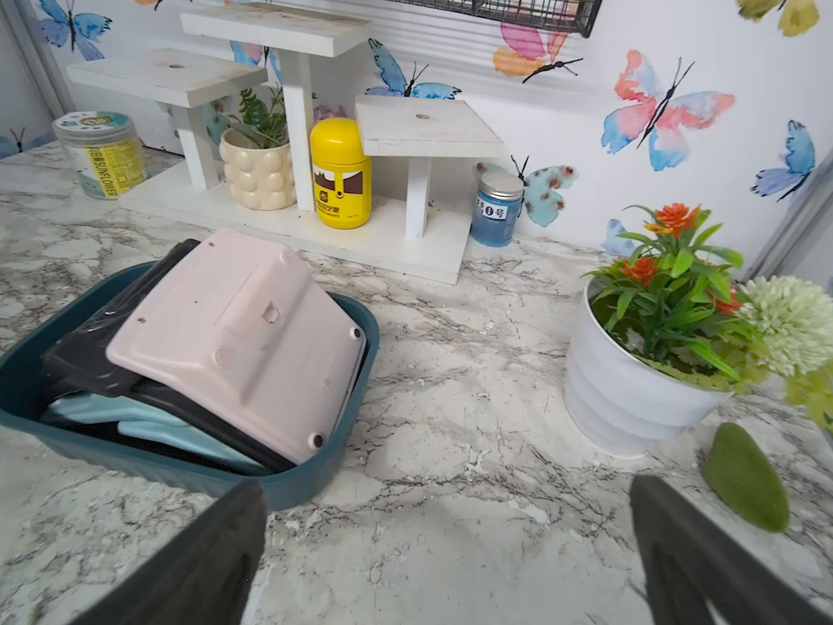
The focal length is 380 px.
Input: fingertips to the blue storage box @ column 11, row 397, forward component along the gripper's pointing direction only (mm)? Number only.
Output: 134
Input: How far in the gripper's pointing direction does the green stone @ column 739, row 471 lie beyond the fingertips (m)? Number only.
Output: 0.157
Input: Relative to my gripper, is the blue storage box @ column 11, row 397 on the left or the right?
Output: left
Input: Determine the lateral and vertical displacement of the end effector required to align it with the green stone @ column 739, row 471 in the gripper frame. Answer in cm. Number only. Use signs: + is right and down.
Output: [24.4, 18.0]
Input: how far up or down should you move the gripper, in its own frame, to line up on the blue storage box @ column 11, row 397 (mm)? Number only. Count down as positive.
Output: 91
